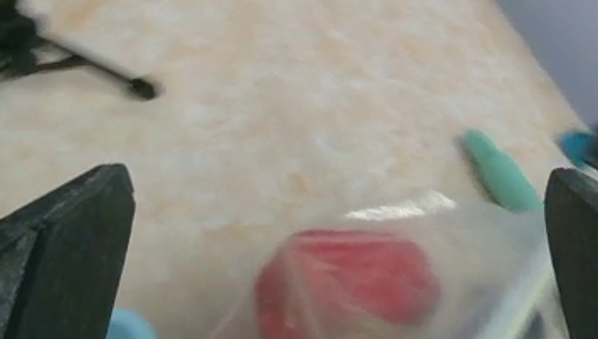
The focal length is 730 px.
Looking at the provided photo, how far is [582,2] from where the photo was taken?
841 millimetres

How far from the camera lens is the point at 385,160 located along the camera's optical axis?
607mm

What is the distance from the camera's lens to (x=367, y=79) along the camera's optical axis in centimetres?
65.3

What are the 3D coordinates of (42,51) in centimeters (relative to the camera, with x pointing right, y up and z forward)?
(-15.8, 7.4, 45.0)

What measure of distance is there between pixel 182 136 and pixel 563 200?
40.4cm

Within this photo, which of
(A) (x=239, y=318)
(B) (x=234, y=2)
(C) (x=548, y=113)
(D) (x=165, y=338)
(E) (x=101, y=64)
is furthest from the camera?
(C) (x=548, y=113)

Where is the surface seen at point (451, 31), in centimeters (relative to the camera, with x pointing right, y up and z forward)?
(16.6, 15.1, 77.3)

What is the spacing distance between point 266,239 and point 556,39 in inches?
21.05

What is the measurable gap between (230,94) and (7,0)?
202 mm

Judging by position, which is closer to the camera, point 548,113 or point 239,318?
point 239,318

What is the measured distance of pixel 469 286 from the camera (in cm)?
32.4

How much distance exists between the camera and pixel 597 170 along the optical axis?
0.357m

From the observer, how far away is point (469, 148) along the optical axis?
662 millimetres

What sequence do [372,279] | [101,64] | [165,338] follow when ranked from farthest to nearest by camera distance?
[101,64]
[165,338]
[372,279]

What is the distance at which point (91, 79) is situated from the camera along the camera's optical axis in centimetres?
50.2

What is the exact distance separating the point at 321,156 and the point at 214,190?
10.4cm

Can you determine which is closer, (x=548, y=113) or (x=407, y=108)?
(x=407, y=108)

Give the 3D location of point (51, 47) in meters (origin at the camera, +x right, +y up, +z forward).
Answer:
(-0.150, 0.074, 0.442)

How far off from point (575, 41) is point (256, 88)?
1.552 ft

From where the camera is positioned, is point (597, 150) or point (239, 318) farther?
point (239, 318)

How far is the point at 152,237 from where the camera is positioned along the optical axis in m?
0.462

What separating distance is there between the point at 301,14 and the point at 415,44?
0.134 m

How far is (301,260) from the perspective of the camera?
35.6 cm
